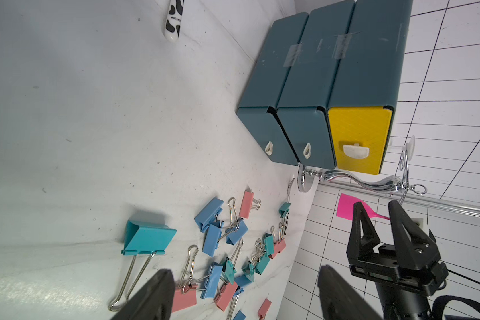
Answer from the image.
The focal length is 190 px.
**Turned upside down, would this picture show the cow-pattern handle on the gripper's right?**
yes

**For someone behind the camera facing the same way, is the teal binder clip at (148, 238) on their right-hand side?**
no

